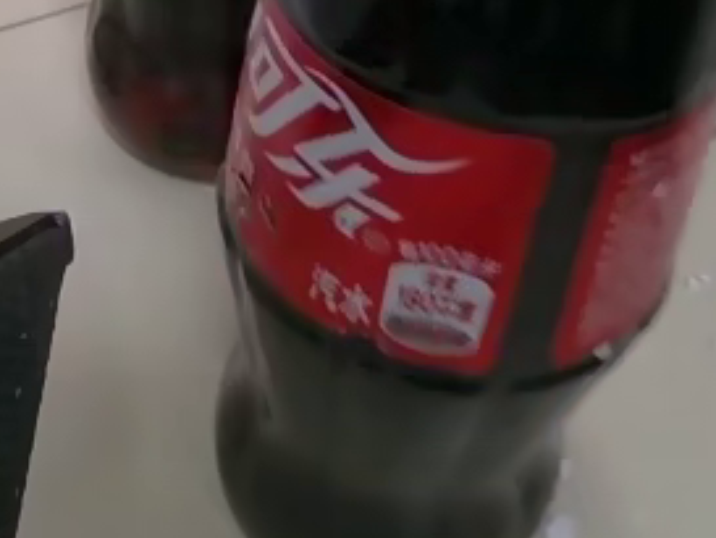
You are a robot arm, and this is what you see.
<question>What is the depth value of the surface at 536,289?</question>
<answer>11.0cm</answer>
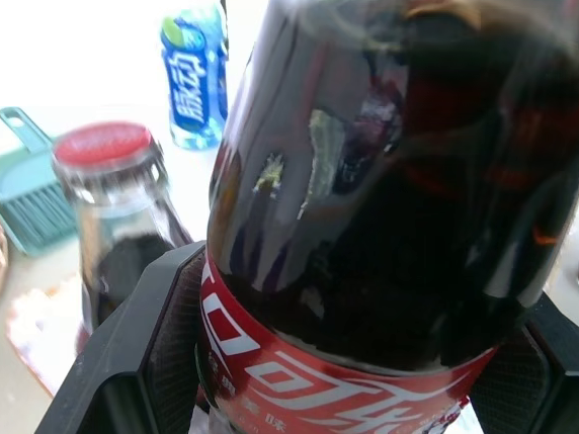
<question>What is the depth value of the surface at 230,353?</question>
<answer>6.3cm</answer>
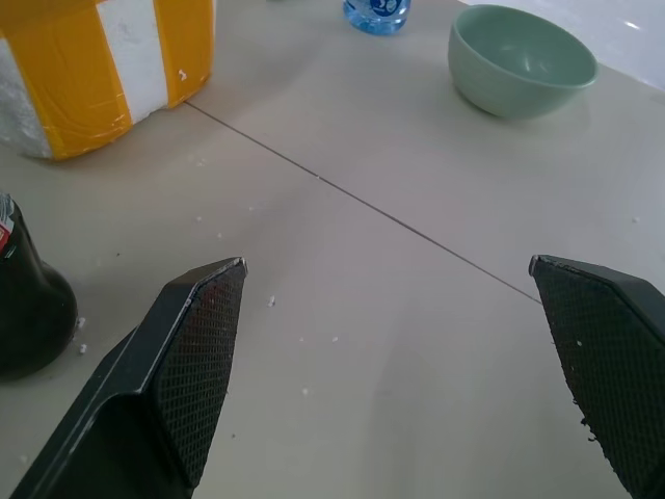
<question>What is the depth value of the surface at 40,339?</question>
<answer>18.0cm</answer>
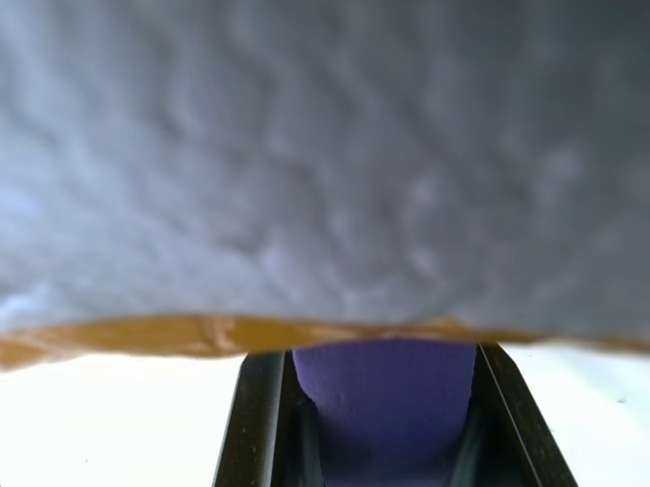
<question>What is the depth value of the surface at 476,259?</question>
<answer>4.6cm</answer>
